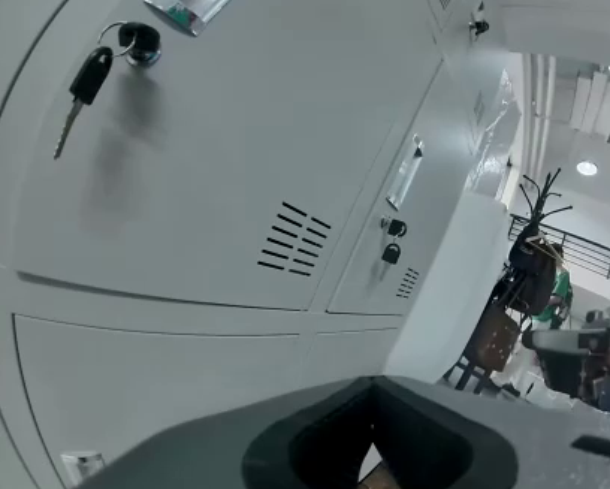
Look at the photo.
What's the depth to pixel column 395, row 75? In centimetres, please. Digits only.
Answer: 21.8
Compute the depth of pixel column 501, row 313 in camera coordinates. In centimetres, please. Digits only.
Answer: 81.6
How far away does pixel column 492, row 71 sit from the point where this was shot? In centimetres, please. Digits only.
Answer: 37.5
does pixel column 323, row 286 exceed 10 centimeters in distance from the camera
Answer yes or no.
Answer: yes
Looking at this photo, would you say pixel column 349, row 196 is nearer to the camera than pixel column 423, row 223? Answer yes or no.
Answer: yes
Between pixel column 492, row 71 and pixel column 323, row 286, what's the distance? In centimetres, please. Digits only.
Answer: 68.0
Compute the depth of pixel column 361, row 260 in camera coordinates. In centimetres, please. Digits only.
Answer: 28.7
